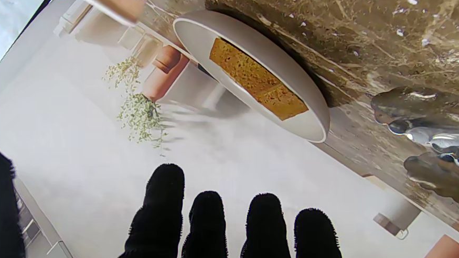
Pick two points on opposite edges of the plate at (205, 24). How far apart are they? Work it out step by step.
Physical size ≈ 20.1 cm
Edges: (185, 15), (329, 127)
Apparent size = √((329 − 185)² + (127 − 15)²) = 182 px
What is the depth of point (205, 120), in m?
0.739
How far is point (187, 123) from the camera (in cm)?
75.5
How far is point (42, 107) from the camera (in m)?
0.950
